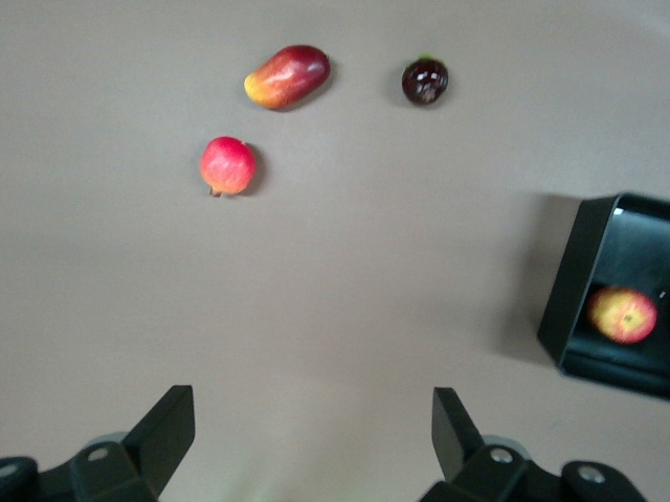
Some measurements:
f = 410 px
For the plain red round fruit at pixel 226,162, the width is 7.4 centimetres.
The distance from the camera to the apple at pixel 624,314 is 52.9 centimetres.
